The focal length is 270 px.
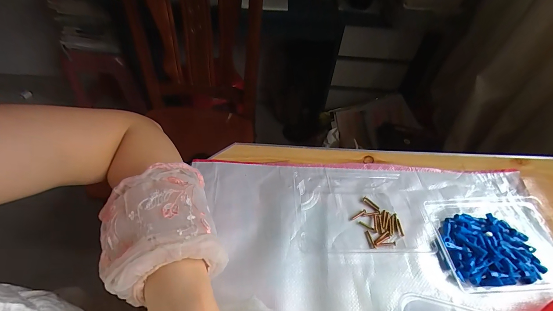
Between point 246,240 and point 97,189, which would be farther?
point 97,189

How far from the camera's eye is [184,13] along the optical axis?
0.817 metres

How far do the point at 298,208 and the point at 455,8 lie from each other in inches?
39.34

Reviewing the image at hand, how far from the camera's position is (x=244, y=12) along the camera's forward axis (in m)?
0.940

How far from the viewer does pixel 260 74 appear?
144.3 centimetres

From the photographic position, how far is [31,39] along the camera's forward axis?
1170 millimetres

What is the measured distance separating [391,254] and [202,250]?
0.828 feet

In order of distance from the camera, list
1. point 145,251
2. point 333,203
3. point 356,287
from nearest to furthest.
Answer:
1. point 145,251
2. point 356,287
3. point 333,203

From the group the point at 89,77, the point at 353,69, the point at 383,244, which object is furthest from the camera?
the point at 89,77

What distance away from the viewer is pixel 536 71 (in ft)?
2.171

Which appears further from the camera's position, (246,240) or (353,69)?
(353,69)

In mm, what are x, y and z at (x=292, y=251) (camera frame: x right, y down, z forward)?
(20, 123, 347)

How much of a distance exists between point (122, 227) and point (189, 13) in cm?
73.3

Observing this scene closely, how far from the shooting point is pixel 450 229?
1.232 ft

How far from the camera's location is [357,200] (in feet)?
1.333

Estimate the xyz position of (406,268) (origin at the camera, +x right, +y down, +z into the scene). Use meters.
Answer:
(0.165, 0.143, 0.344)

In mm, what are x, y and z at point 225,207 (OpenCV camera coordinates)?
(-71, 73, 381)

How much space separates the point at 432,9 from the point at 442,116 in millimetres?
382

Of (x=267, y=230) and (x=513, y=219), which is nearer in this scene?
(x=267, y=230)

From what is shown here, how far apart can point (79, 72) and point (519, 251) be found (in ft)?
5.363

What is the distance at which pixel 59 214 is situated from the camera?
0.481 meters

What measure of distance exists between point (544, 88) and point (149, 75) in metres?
1.321

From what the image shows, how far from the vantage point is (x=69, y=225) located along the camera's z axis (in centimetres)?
48.9
